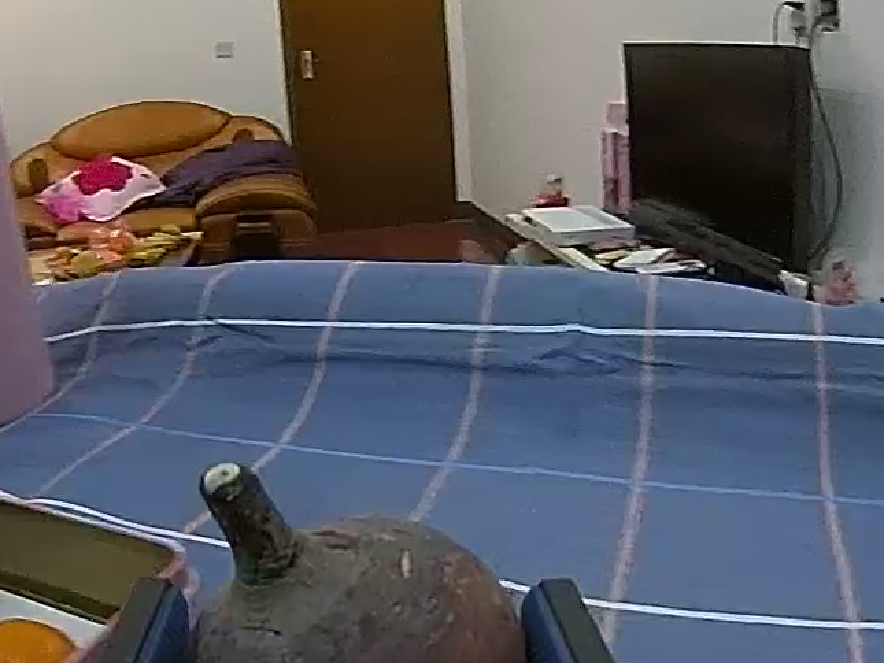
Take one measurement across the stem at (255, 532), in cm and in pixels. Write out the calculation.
True size: about 1.6 cm
Opposite edges: (229, 463), (274, 581)
Size in pixels = sqrt((274 - 229)^2 + (581 - 463)^2) = 126 px
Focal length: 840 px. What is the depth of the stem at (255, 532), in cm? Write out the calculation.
Distance = focal length * true size / size in pixels = 840 * 1.6 / 126 = 10.7 cm
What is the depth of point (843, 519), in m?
0.311
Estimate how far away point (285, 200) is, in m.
3.410
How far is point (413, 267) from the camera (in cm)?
48.7
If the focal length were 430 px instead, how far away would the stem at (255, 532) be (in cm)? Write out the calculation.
Distance = focal length * true size / size in pixels = 430 * 1.6 / 126 = 5.5 cm
